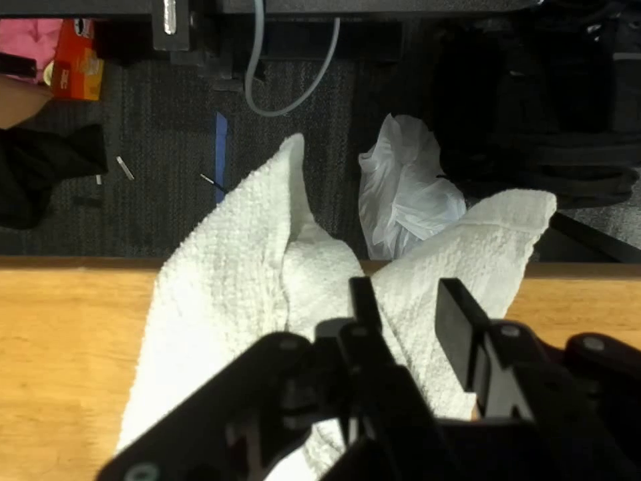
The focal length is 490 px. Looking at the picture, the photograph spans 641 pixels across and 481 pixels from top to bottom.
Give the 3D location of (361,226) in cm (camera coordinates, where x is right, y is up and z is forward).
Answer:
(9.4, 3.3, 112.2)

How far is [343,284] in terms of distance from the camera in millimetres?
205

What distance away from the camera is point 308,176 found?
1184mm

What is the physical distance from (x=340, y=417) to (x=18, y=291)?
0.185m

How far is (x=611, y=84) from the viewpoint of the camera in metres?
0.700

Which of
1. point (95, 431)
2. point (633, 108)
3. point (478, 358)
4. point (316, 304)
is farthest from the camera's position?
point (633, 108)

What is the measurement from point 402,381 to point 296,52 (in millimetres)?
1056

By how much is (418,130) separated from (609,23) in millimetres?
435

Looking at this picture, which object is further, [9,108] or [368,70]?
[368,70]

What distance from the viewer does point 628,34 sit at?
0.692 metres

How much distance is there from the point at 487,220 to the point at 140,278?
0.515ft

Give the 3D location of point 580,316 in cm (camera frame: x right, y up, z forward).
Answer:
(12.0, -3.5, 22.7)

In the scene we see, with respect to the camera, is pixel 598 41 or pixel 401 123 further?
pixel 401 123

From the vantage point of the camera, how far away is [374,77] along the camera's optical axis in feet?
3.667

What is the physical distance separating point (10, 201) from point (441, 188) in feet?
3.224

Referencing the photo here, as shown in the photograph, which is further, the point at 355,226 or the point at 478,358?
the point at 355,226

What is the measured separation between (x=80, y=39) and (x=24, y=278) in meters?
1.011

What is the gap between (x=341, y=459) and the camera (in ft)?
0.288

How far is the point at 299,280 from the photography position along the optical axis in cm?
20.4

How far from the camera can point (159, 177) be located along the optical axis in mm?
1199

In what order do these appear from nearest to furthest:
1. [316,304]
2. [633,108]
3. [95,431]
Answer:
1. [316,304]
2. [95,431]
3. [633,108]

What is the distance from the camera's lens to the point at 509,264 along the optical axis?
0.664 feet

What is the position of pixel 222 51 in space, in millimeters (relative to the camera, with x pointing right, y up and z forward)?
(-64, 125, 323)
